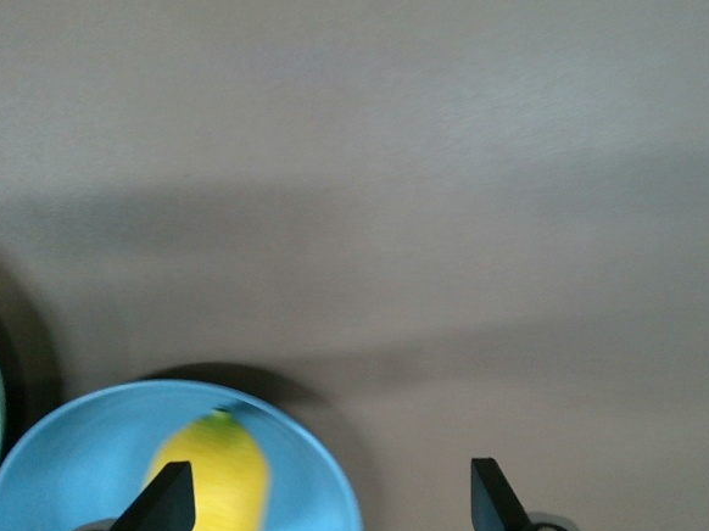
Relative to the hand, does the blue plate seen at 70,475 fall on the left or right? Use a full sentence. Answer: For alignment with the blue plate seen at 70,475, the direction of travel is left.
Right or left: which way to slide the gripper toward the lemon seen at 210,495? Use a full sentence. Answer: In this image, the lemon seen at 210,495 sits on the gripper's left.
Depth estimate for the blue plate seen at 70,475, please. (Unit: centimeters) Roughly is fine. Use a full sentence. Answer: The range from the camera to the blue plate seen at 70,475 is 26 centimetres.
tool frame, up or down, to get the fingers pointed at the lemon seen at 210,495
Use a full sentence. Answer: In the gripper frame, pointing straight at the lemon seen at 210,495 requires the gripper to move down.
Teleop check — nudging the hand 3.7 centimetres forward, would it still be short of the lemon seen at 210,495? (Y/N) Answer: Y
